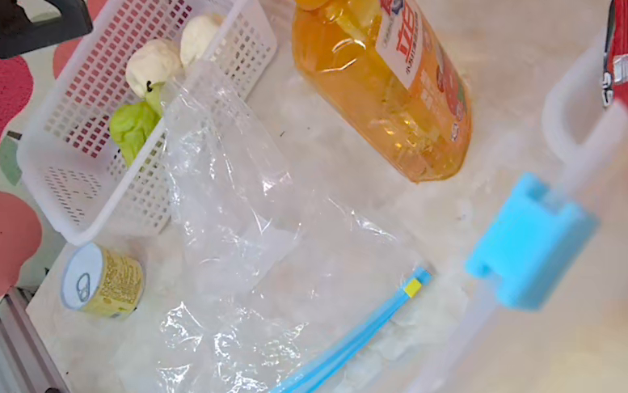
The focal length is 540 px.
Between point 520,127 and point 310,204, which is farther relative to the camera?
point 310,204

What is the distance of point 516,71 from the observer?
1.593ft

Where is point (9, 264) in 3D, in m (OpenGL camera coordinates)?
(-0.451, -0.094, -0.811)

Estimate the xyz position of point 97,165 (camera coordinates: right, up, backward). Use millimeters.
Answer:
(-308, 42, -780)

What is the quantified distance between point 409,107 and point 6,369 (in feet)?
2.198

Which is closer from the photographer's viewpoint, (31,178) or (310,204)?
(310,204)

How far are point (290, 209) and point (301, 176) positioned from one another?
35mm

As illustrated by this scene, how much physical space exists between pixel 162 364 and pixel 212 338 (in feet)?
0.231

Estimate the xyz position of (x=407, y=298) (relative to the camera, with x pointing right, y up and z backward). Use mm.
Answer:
(81, -81, -463)

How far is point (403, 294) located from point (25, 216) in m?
0.603

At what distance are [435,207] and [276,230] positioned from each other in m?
0.171

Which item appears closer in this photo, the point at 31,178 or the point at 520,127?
the point at 520,127

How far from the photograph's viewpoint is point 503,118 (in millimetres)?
477

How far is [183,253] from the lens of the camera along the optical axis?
63.9cm

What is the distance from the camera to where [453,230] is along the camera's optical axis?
1.527 feet

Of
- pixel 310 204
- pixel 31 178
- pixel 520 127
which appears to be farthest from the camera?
pixel 31 178

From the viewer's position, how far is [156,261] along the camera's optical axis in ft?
2.174

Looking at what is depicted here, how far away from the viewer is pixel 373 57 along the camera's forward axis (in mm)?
359

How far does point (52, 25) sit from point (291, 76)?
408 mm

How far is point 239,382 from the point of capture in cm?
53.1

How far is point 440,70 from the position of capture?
1.414 ft

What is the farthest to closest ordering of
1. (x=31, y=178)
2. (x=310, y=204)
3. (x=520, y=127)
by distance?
(x=31, y=178) > (x=310, y=204) > (x=520, y=127)

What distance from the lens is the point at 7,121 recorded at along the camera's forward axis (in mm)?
730
